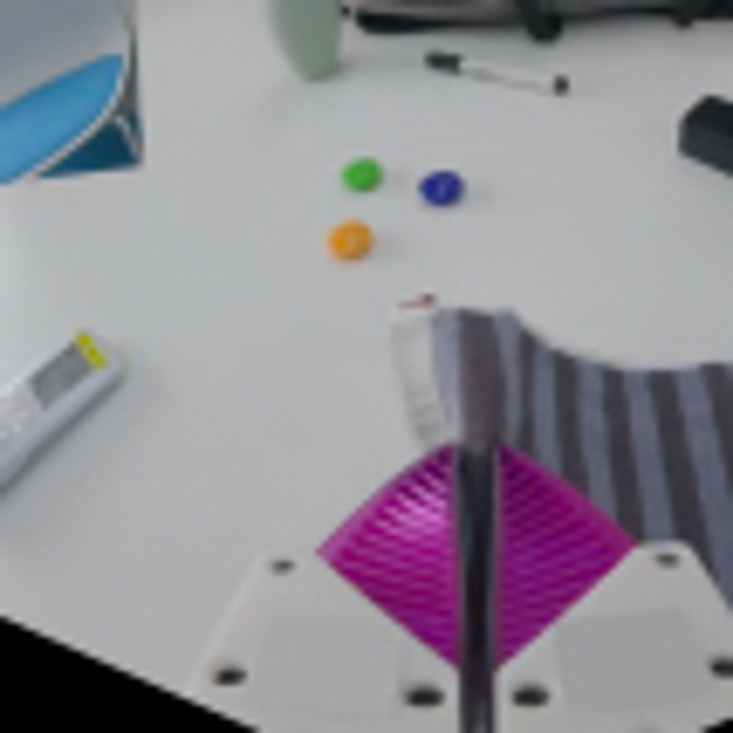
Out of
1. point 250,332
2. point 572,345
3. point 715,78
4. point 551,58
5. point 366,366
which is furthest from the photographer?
point 551,58

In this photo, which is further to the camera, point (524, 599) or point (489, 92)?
point (489, 92)

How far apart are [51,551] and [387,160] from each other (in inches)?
14.49

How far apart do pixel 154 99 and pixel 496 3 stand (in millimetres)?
397

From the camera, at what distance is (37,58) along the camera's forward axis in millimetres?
884

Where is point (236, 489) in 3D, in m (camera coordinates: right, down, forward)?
(-0.068, 0.066, 0.302)

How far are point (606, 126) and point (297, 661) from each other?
45.1 centimetres

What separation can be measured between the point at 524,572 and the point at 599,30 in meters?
0.602

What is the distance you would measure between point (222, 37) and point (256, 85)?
18.8 centimetres

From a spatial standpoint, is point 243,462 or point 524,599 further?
point 243,462

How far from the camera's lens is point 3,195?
1.802 feet

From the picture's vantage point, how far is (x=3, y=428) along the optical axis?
0.330m

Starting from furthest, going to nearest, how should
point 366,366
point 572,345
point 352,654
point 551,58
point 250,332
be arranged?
point 551,58 > point 250,332 > point 366,366 > point 572,345 > point 352,654

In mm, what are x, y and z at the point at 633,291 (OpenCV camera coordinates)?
(153, -40, 321)

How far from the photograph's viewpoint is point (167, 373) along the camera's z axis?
35.8 cm

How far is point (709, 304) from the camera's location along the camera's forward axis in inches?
11.87

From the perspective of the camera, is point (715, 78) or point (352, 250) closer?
point (352, 250)

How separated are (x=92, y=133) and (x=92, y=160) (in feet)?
0.138

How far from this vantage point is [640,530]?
23.1 cm

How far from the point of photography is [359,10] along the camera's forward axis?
0.581 m

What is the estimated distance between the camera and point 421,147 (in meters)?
0.447

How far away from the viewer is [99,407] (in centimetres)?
35.1

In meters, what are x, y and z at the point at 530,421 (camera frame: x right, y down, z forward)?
(0.074, 0.027, 0.268)
